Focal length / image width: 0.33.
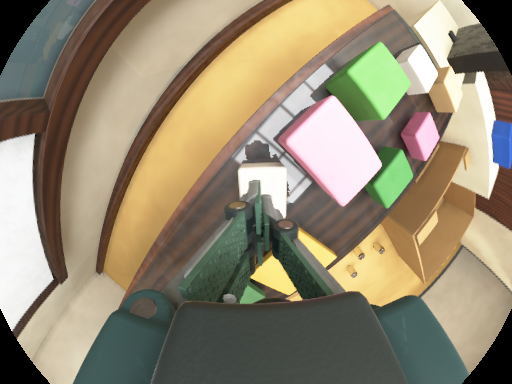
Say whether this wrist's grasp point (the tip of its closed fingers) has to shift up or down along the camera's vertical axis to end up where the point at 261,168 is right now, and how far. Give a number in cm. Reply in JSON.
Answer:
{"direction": "up", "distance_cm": 6.8}

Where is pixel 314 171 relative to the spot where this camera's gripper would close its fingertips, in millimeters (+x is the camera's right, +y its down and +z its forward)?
(98, -58, 112)

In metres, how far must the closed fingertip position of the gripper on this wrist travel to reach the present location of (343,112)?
0.231

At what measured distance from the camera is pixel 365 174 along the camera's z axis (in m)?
0.285

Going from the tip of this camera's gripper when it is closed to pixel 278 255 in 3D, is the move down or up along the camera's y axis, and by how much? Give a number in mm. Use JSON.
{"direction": "down", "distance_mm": 26}

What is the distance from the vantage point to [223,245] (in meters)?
0.079

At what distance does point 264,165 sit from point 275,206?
90 mm

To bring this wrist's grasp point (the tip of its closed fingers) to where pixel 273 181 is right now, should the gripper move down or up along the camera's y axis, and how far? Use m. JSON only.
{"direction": "up", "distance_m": 0.043}

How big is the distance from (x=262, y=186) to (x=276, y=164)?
0.057 metres

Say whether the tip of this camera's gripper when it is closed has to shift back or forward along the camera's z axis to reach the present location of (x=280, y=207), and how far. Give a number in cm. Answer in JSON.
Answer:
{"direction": "forward", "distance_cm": 18.7}

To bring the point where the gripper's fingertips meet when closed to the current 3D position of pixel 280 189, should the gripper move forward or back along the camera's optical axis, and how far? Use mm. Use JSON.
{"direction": "forward", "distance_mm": 174}

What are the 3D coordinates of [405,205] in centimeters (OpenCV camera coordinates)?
(95.2, 8.6, 78.1)

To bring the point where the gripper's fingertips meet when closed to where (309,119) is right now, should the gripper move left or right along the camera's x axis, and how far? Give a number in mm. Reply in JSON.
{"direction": "right", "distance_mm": 84}

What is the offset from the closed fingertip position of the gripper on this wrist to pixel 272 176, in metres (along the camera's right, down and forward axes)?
(0.028, -0.053, 0.165)

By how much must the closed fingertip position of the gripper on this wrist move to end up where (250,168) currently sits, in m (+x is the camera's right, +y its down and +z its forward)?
(-0.017, -0.069, 0.163)

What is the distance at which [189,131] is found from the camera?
965mm

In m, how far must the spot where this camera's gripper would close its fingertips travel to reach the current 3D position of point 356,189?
0.229

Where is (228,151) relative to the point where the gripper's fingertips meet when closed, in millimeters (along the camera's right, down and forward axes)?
(-73, -121, 231)

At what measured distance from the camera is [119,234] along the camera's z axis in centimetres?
124.4

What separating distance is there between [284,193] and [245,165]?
0.102 meters
